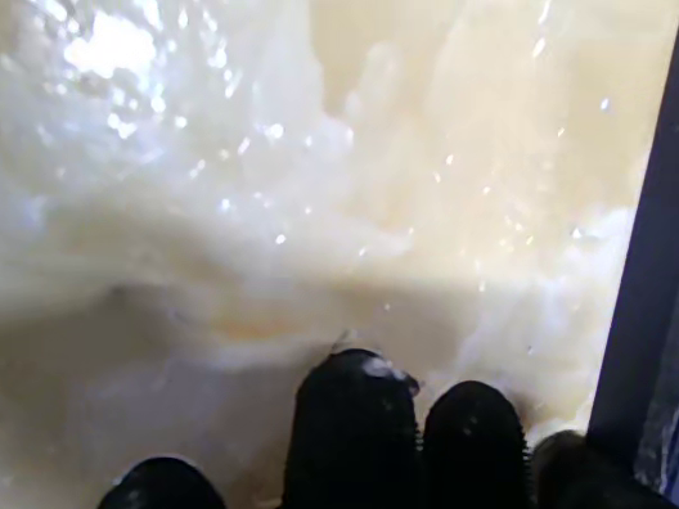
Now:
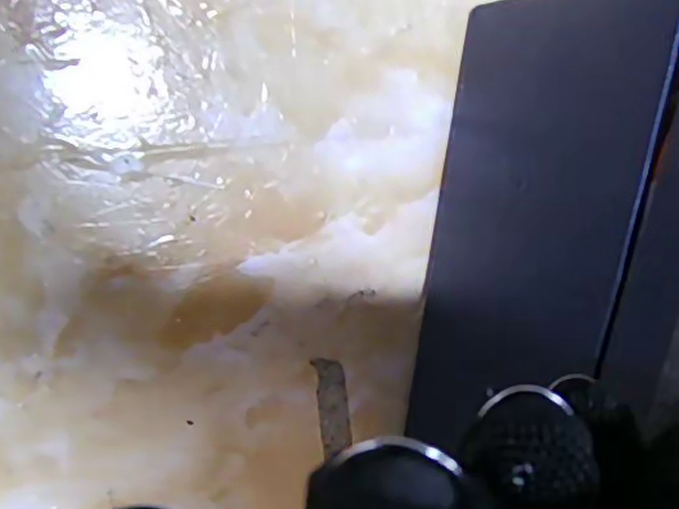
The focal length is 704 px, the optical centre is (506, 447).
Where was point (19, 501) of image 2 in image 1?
out of view
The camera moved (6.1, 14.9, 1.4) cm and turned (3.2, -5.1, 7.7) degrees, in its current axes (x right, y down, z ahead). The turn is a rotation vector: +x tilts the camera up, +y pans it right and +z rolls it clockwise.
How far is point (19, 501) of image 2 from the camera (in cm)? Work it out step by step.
Match in image 1: out of view, so can't triangulate
Depth by eye: about 16.6 cm
